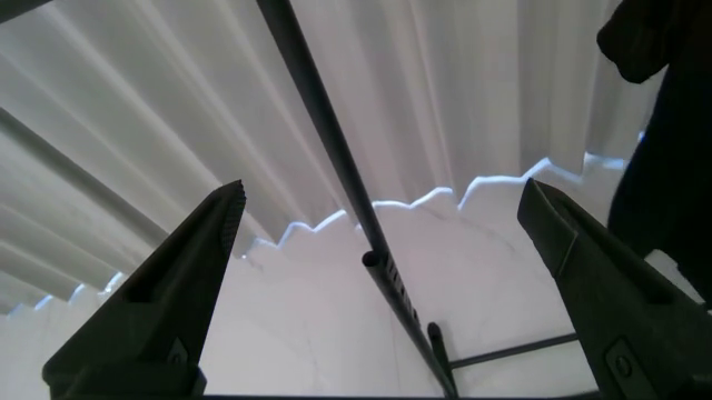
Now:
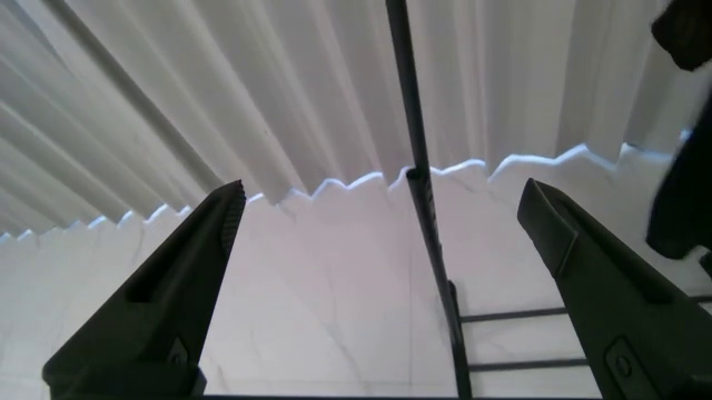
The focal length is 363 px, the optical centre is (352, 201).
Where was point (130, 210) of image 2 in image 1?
[81, 284]
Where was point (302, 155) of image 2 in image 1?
[260, 204]
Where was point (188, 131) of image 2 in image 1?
[131, 196]
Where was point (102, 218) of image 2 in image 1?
[49, 297]
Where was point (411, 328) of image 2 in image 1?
[398, 381]
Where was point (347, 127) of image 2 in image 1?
[304, 171]
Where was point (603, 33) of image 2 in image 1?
[550, 52]
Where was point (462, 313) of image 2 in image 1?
[450, 358]
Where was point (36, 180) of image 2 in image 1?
out of view
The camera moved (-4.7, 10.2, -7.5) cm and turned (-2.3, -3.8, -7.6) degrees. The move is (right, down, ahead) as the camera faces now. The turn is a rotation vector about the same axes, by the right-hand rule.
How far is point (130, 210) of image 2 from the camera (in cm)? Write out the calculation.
Same point in image 1: (81, 284)
Lens distortion: small
With the camera's turn undone = (81, 284) rotated by (2.3, 3.8, 7.6) degrees = (111, 232)
Parallax in y = 232 - 210 = 22 px
Pixels from centre = 232 - 201 = 31 px
Depth = (focal length * move down - pixels from centre * move ahead) / parallax = (363 * 10.2 - 31 * (-7.5)) / 22 = (3702.6 - (-232.5)) / 22 = 3935.1 / 22 = 178.9 cm
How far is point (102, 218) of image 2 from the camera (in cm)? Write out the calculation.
Same point in image 1: (49, 297)
Lens distortion: small
With the camera's turn undone = (49, 297) rotated by (2.3, 3.8, 7.6) degrees = (81, 240)
Parallax in y = 240 - 218 = 22 px
Pixels from centre = 240 - 201 = 39 px
Depth = (focal length * move down - pixels from centre * move ahead) / parallax = (363 * 10.2 - 39 * (-7.5)) / 22 = (3702.6 - (-292.5)) / 22 = 3995.1 / 22 = 181.6 cm
